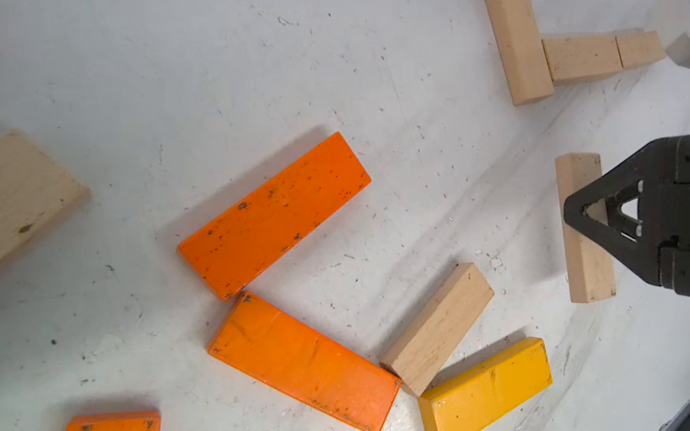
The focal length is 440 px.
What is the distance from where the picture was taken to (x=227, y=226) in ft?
0.668

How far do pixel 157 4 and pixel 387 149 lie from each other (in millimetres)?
121

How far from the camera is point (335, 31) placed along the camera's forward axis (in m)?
0.251

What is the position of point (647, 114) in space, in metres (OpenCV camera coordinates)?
(0.276, -0.088, 0.361)

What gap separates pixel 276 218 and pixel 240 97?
0.058 meters

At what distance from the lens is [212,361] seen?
0.207 metres

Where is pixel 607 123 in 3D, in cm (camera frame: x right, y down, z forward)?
(21.9, -7.2, 33.6)

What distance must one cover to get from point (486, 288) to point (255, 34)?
176mm

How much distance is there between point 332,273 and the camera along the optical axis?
23.1 centimetres

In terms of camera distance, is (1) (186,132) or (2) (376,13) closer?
(1) (186,132)

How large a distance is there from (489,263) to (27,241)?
221 mm

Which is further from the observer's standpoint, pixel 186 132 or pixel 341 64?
pixel 341 64

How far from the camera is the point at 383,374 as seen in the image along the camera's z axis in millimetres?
219

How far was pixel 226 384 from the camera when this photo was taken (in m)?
0.208

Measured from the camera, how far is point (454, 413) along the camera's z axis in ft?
0.755

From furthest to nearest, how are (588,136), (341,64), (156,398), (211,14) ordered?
(588,136)
(341,64)
(211,14)
(156,398)

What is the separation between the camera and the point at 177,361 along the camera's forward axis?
0.202 m

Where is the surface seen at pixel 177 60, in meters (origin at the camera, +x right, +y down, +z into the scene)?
(-0.071, -0.064, 0.219)

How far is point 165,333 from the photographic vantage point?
0.202 m

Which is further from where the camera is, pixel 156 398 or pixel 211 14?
pixel 211 14

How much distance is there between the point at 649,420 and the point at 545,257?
0.171 meters

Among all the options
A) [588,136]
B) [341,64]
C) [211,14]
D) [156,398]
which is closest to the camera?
[156,398]

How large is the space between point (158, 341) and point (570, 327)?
25.6 centimetres
